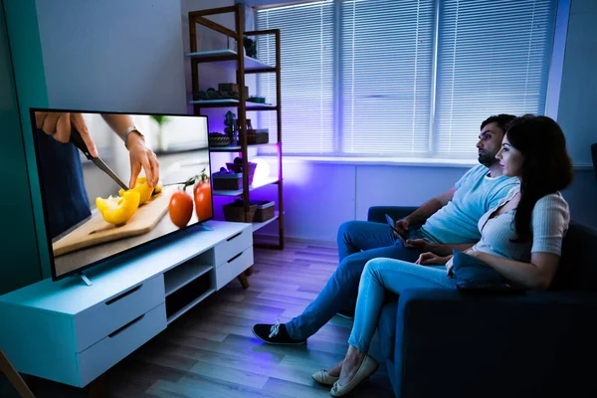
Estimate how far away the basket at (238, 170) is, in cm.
301.8
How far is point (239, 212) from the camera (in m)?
3.039
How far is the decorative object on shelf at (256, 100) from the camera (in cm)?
317.4
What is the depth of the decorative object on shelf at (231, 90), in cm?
274.6
